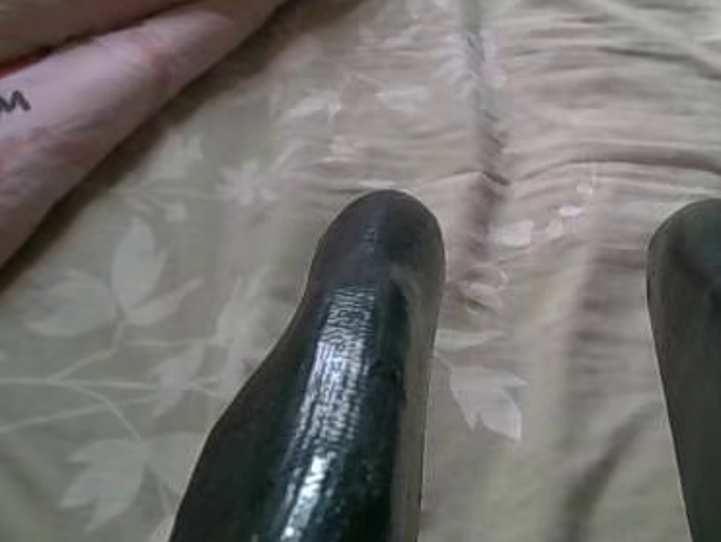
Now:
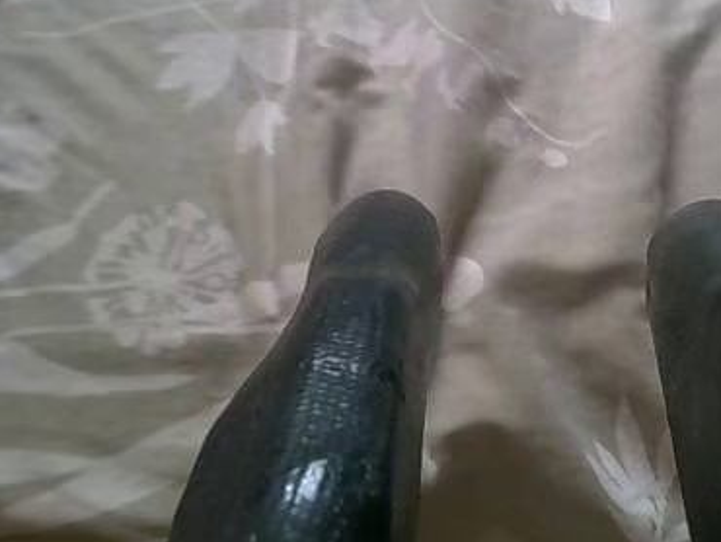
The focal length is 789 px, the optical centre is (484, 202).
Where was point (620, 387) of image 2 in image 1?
out of view
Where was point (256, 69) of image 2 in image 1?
[160, 493]
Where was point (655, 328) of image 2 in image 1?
on the gripper
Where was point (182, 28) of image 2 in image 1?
[93, 439]
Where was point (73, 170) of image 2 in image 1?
out of view
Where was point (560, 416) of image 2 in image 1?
out of view
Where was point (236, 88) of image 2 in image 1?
[138, 516]
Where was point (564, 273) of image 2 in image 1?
out of view
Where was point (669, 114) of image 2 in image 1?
out of view
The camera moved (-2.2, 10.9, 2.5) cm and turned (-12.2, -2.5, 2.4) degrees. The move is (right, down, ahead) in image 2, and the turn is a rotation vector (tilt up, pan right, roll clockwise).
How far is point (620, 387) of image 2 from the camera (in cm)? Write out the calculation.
In image 1: out of view, so can't triangulate
Depth by eye ≈ 27.8 cm
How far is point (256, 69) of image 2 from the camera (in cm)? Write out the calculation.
In image 1: (160, 493)
Lens distortion: small
Without the rotation = (160, 493) rotated by (12.2, 2.5, -2.4) degrees = (224, 322)
Parallax in y = 322 - 69 = 253 px
Pixels from centre = 322 - 202 = 120 px
Depth = (focal length × move down - pixels from centre × move ahead) / parallax = (789 × 10.9 - 120 × 2.5) / 253 = (8600.1 - 300) / 253 = 8300.1 / 253 = 32.8 cm
